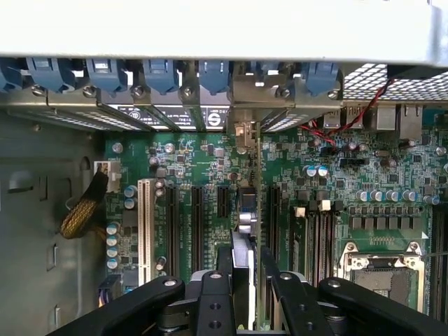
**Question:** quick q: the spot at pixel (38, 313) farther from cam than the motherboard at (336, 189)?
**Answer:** no

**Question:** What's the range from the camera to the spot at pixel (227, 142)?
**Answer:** 225 mm

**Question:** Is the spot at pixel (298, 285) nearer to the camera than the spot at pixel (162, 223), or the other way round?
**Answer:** the spot at pixel (298, 285)

